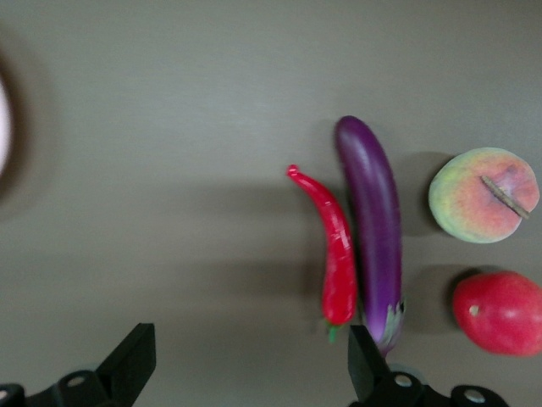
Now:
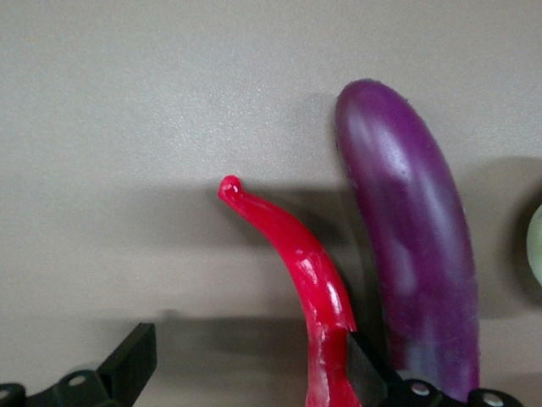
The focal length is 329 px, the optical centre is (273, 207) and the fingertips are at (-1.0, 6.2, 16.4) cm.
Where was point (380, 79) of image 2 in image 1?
[358, 114]
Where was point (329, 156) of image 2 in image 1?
[331, 151]
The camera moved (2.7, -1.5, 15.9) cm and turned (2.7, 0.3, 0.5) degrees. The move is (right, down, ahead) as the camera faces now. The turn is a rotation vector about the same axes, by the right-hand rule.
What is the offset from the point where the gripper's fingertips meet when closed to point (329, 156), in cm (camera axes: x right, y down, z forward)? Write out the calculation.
Match in image 1: (331, 151)
Lens distortion: small
Corrected for the turn = (331, 151) rotated by (-2.7, -0.3, -0.5) degrees = (328, 166)
Parallax in y = 166 − 156 = 10 px
Pixels from centre = 166 − 207 = -41 px
Depth = (focal length × move down − pixels from centre × move ahead) ÷ parallax = (329 × (-1.5) − (-41) × 15.9) ÷ 10 = (-493.5 − (-651.9)) ÷ 10 = 158.4 ÷ 10 = 15.8 cm
Right of the camera = (x − centre x) × depth ÷ focal length = (329 − 273) × 15.8 ÷ 329 = 2.7 cm
Down from the camera = (y − centre y) × depth ÷ focal length = (156 − 207) × 15.8 ÷ 329 = -2.4 cm
From the fingertips = (right, down, depth) − fingertips = (2.7, -2.4, 15.8) − (-1.0, 6.2, 16.4) = (3.7, -8.6, -0.6) cm
Between the fingers? no
